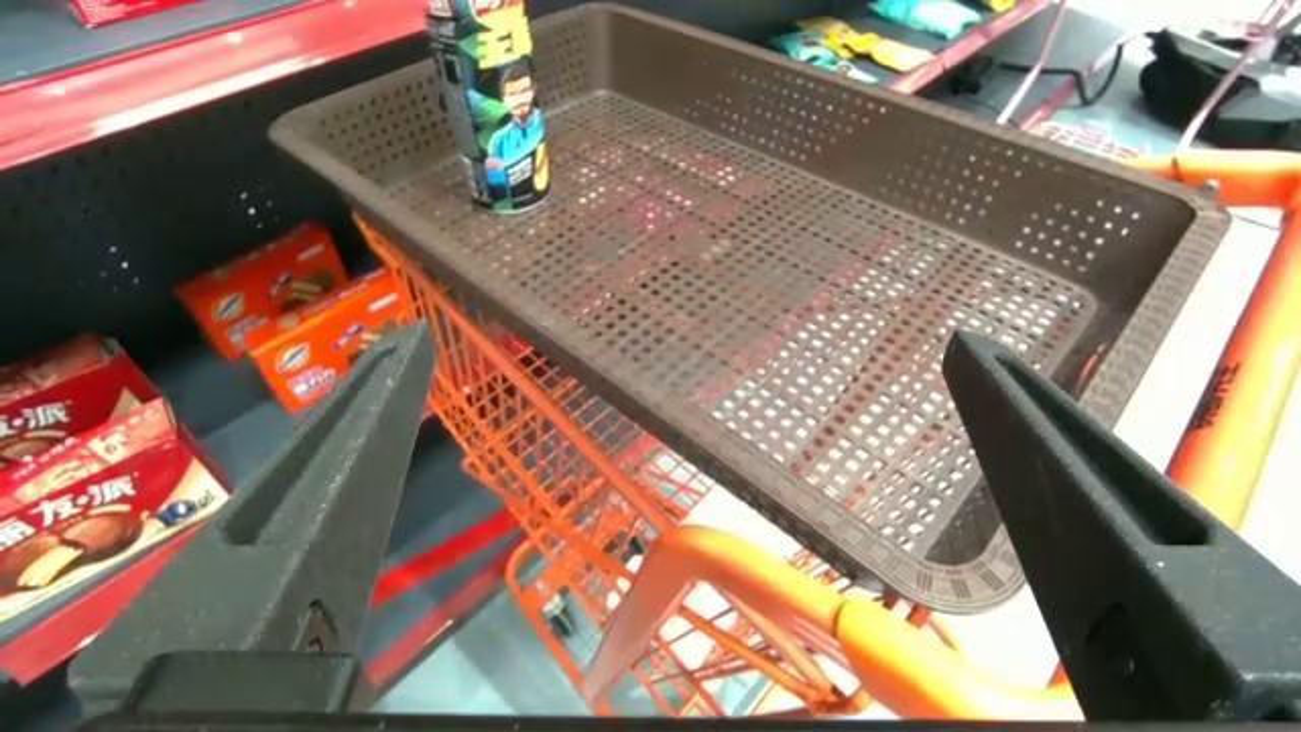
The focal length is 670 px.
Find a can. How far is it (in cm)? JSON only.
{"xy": [480, 37], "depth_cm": 40.3}
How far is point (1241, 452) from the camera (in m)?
0.257
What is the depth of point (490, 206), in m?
0.501
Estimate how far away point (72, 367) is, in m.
0.633
